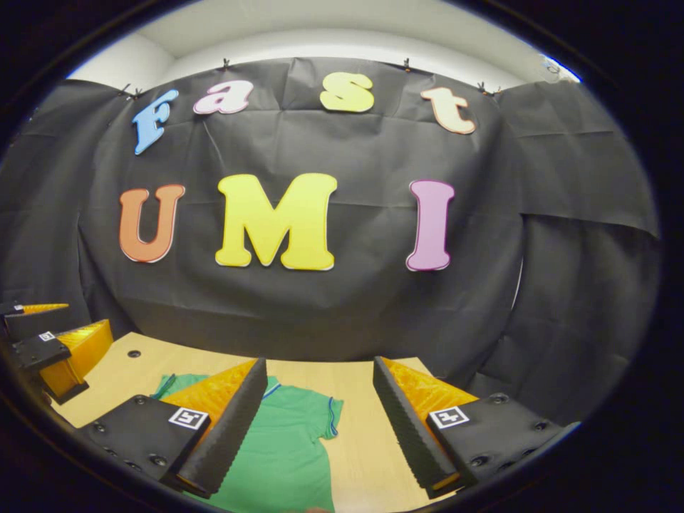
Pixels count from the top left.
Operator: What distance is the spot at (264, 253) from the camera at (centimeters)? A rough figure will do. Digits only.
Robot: 62
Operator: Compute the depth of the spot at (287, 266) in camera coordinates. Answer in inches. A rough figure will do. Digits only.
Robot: 25
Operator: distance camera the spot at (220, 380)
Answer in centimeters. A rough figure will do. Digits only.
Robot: 10
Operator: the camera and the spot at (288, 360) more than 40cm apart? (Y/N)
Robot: Y.
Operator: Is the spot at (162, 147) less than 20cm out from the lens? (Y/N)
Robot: N.
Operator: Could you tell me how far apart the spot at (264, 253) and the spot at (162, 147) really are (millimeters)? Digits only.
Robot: 600
